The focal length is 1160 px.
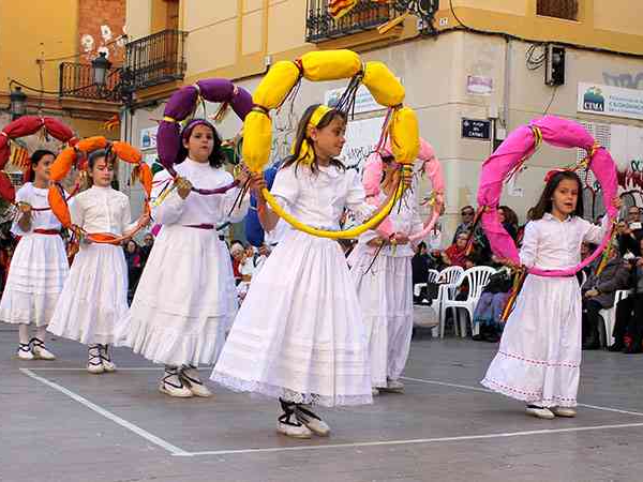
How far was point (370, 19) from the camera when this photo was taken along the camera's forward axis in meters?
20.6

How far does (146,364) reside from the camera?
38.6ft

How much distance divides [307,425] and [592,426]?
2.08m

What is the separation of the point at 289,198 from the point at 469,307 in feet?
35.1

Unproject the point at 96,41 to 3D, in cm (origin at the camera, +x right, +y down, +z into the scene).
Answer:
(-712, -634, 3693)

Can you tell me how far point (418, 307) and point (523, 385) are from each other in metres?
8.73

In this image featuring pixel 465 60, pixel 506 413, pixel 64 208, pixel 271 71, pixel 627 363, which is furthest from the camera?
pixel 465 60

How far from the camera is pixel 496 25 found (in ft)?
63.7

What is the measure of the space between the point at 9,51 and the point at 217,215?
2818 cm

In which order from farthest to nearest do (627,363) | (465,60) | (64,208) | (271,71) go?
(465,60) > (627,363) > (64,208) > (271,71)

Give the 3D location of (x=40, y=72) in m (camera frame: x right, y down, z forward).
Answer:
(-8.70, -5.22, 36.02)

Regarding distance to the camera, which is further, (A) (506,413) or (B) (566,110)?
(B) (566,110)

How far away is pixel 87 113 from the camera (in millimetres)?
36552

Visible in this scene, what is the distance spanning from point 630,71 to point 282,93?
1492 cm

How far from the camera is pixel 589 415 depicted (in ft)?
28.6

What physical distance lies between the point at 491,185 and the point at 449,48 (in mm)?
10972

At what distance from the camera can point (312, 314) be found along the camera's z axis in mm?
7113

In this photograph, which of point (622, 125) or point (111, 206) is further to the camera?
point (622, 125)

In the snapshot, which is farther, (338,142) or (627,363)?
(627,363)

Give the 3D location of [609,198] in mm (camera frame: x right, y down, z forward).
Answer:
(2265, -333, 9158)

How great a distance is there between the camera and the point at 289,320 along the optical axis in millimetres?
7141

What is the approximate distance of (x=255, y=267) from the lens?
19441 millimetres

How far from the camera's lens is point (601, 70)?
66.9 feet
